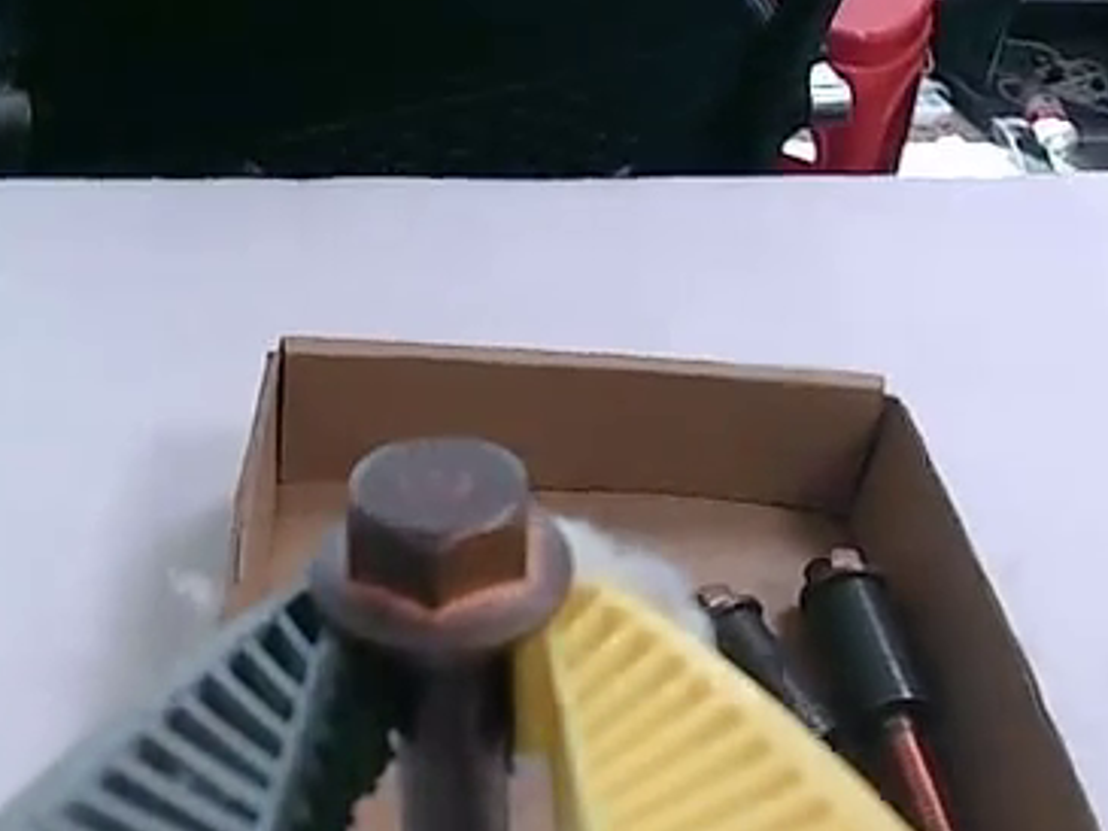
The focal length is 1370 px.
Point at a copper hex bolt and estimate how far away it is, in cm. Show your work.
Pixel: (845, 605)
Opposite edges: (850, 718), (923, 690)
Size in the image = √((923 − 850)² + (718 − 690)²) = 78 px
Actual size ≈ 1.7 cm
Depth = focal length × actual size / size in the image = 1370 × 1.7 / 78 = 29.9 cm
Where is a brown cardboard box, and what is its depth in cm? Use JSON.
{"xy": [739, 468], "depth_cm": 35.9}
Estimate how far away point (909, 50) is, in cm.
161.8
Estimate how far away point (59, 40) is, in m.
0.727
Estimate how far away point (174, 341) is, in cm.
41.2
